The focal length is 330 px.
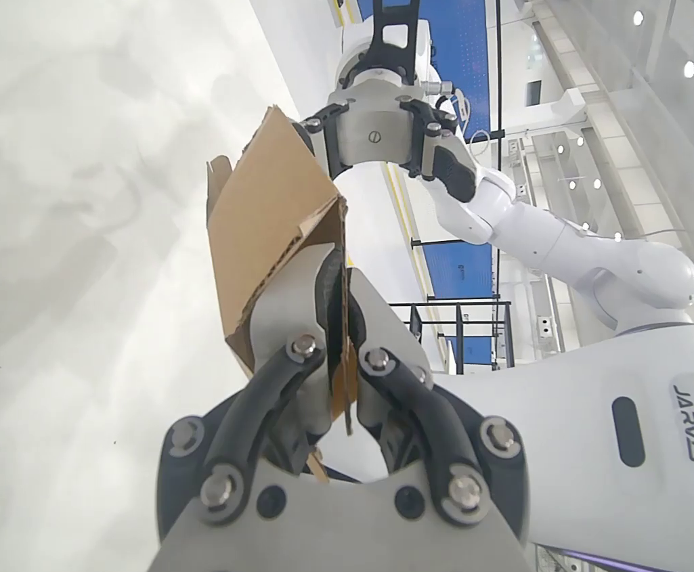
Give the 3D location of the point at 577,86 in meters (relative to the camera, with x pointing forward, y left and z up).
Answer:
(4.709, -3.582, 3.096)

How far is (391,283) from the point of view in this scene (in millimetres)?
3390

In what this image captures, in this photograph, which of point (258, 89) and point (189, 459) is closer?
point (189, 459)

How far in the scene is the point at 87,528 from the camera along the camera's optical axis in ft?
0.799

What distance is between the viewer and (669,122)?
3921mm

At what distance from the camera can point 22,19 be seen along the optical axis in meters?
0.201

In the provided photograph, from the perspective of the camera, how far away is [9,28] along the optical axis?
0.194 meters

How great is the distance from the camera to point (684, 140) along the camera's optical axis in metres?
3.788

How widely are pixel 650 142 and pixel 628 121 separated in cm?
46.5

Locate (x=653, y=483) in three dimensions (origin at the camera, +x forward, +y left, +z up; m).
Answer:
(0.287, -0.289, -0.187)

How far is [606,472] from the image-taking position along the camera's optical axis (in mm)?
321

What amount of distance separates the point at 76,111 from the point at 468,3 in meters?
2.894

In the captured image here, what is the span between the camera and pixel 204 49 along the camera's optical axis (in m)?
0.377

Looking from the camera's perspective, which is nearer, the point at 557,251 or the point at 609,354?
the point at 609,354

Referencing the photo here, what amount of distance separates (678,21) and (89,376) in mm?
6179

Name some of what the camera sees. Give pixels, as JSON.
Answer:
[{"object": "carton", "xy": [266, 228]}]

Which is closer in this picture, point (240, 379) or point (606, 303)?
point (240, 379)

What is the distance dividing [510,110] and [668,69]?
6.517ft
